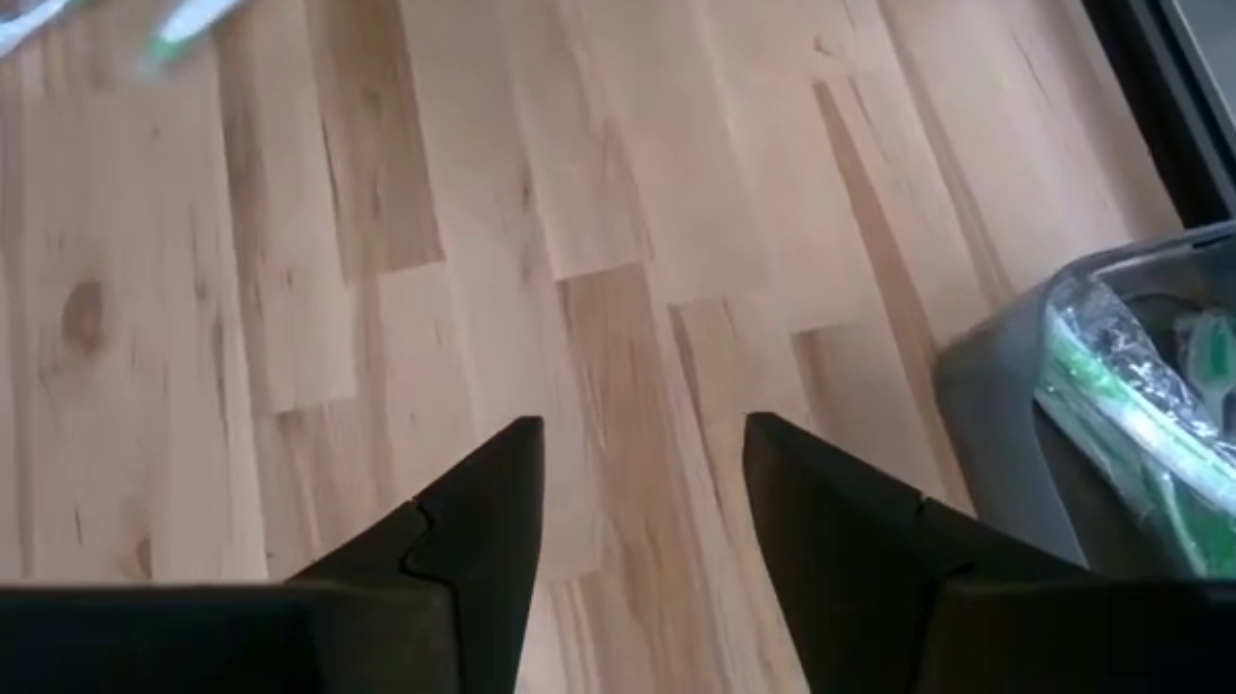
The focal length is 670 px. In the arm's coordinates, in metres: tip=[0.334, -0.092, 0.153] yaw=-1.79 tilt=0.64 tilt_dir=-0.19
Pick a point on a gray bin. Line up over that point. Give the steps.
Gray bin: pixel (1074, 386)
Where the gripper would land: (632, 485)
Gap right in the image ≈ 0.151 m
Gap up in the image ≈ 0.031 m
Image right, in the arm's axes = (cos(yaw), sin(yaw)) = (cos(-1.79), sin(-1.79)) = (-0.217, -0.976)
Image up, in the arm's axes = (-sin(yaw), cos(yaw)) = (0.976, -0.217)
Move = gap right · image right + gap up · image up = 0.151 · (-0.217, -0.976) + 0.031 · (0.976, -0.217) = (-0.003, -0.154) m
Target = tip + move = (0.334, -0.092) + (-0.003, -0.154) = (0.331, -0.246) m
Length of the move = √((-0.003)² + (-0.154)²) = 0.154 m
Lined up to begin with (within 0.02 m)? 0.154 ≥ 0.02, so no
